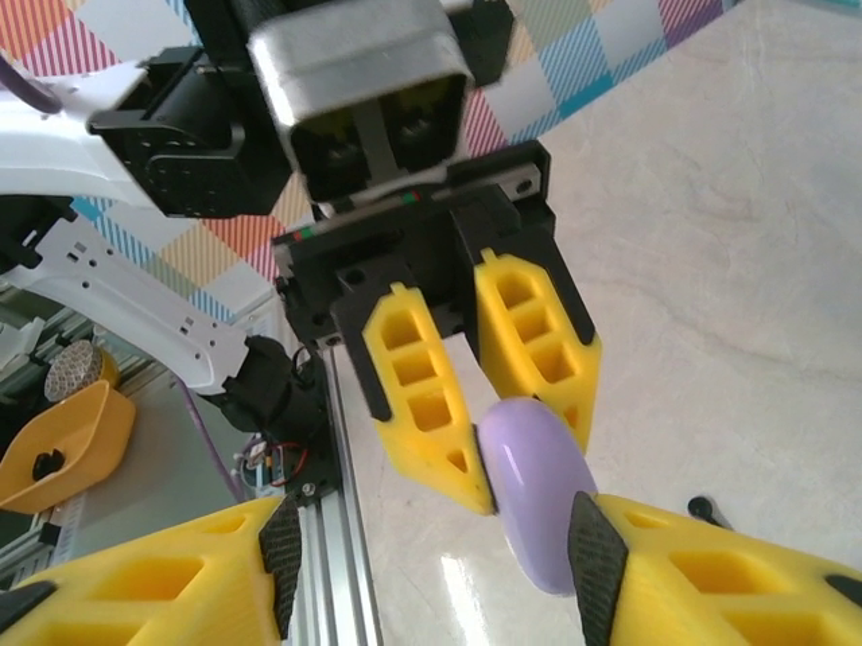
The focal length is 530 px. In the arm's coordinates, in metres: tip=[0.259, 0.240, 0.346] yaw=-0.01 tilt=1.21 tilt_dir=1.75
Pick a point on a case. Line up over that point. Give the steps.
Case: pixel (539, 491)
Spot straight below the gripper: (518, 582)
Error right in the picture ≈ 0.013 m
Error up in the picture ≈ 0.014 m
Picture right, in the arm's axes = (cos(yaw), sin(yaw)) = (cos(-0.01), sin(-0.01)) = (1.000, -0.010)
Picture up, in the arm's axes = (-sin(yaw), cos(yaw)) = (0.010, 1.000)
Move = error right × picture right + error up × picture up = 0.013 × (1.000, -0.010) + 0.014 × (0.010, 1.000) = (0.013, 0.014) m
Target = tip + move = (0.259, 0.240) + (0.013, 0.014) = (0.272, 0.254) m
Length of the move = √(0.013² + 0.014²) = 0.019 m
Lined up before the move (within 0.02 m)? 0.019 < 0.02, so yes
